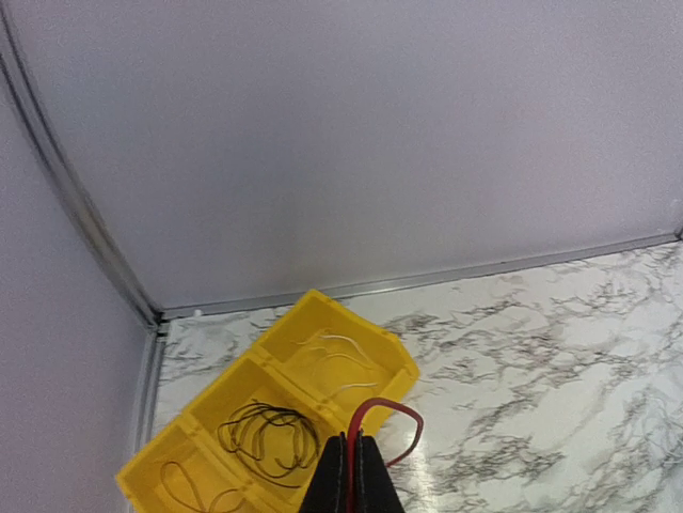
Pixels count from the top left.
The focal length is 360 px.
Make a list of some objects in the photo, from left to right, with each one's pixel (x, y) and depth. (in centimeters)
- black cable: [243, 434], 41.9 cm
- yellow compartment box: [320, 360], 49.3 cm

